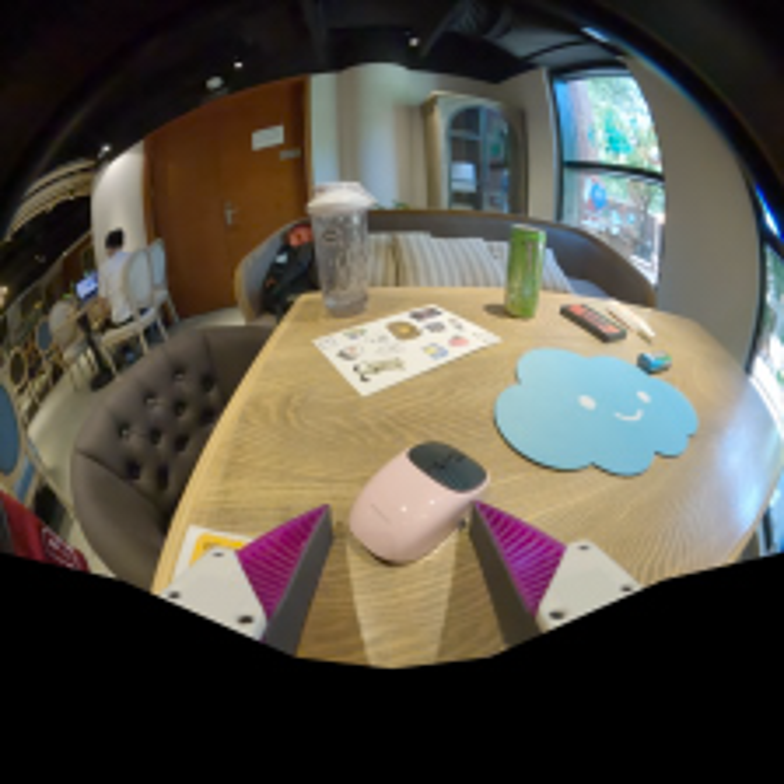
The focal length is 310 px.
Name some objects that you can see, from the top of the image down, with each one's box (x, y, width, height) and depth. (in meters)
1. clear plastic cup: [308, 182, 66, 133], 0.370 m
2. green can: [504, 224, 42, 94], 0.391 m
3. striped cushion: [396, 234, 108, 53], 1.172 m
4. striped cushion: [486, 242, 88, 52], 1.129 m
5. black backpack: [262, 242, 56, 76], 1.143 m
6. white stick: [606, 301, 48, 39], 0.498 m
7. white sticker sheet: [315, 304, 185, 92], 0.376 m
8. blue cloud-shaped mat: [497, 350, 203, 126], 0.280 m
9. pink computer mouse: [350, 441, 140, 123], 0.178 m
10. yellow and white card: [172, 525, 80, 53], 0.177 m

